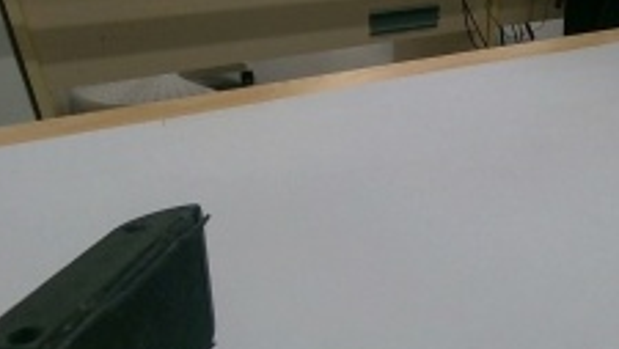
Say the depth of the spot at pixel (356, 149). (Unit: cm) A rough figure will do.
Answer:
It's roughly 38 centimeters from the lens.
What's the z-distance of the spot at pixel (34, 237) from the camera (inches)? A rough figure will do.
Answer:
The depth is 13 inches.
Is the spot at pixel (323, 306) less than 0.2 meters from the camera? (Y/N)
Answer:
N
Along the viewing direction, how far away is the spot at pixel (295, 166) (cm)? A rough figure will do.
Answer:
Somewhere near 37 centimeters.
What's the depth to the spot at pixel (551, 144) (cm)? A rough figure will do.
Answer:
About 37 centimeters.
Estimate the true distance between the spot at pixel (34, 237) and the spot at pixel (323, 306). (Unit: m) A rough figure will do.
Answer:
~0.16 meters
